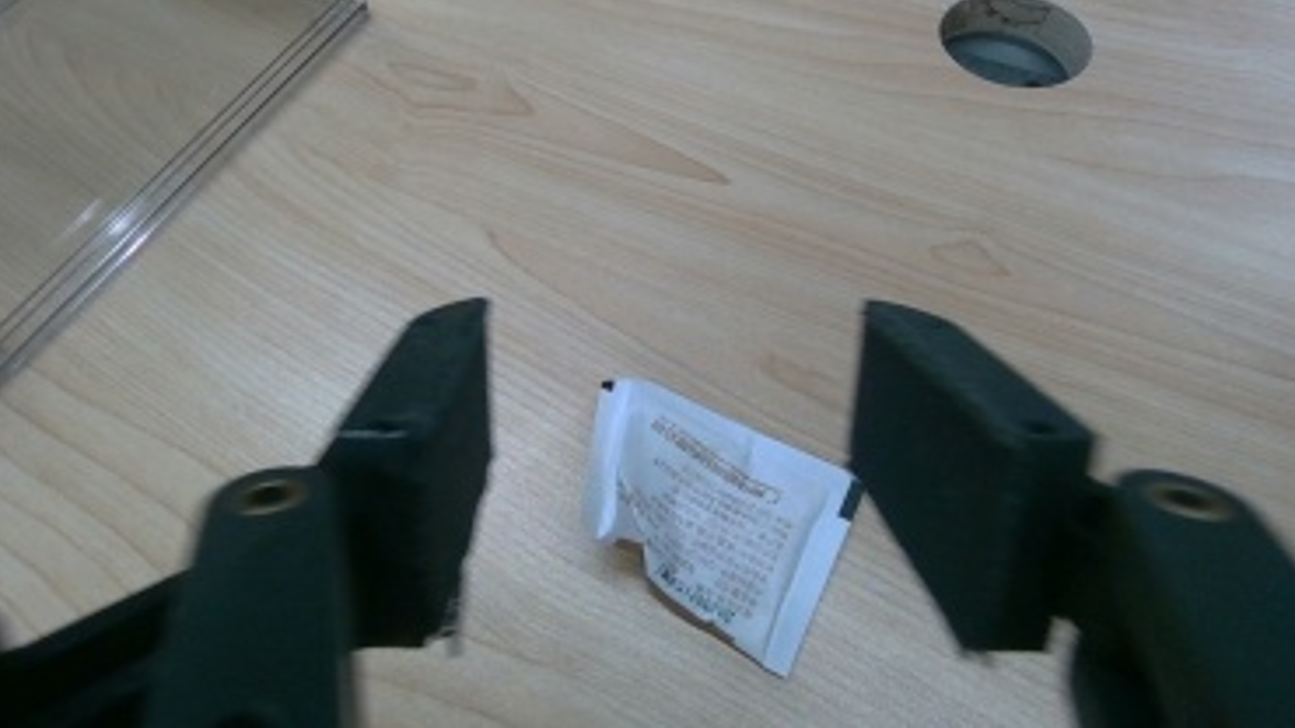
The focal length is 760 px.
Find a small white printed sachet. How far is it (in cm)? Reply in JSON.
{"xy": [719, 516], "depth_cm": 17.8}
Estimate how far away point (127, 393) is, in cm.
21.2
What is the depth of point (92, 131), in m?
0.269
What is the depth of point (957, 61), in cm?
25.9
